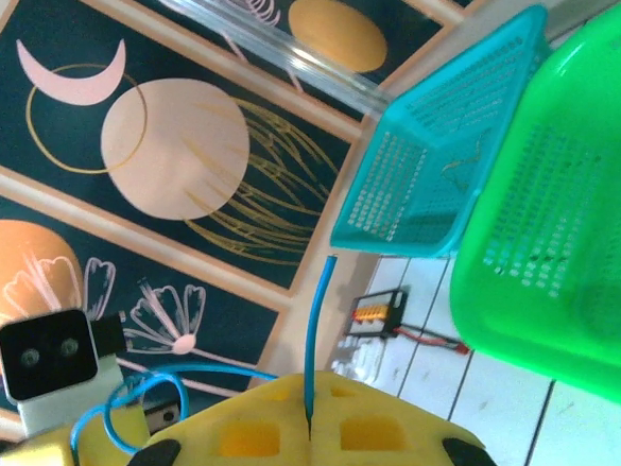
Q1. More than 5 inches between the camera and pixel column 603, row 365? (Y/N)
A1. Y

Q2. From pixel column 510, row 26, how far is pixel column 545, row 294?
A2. It's about 10.7 inches.

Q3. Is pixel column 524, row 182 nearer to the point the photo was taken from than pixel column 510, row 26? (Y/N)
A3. Y

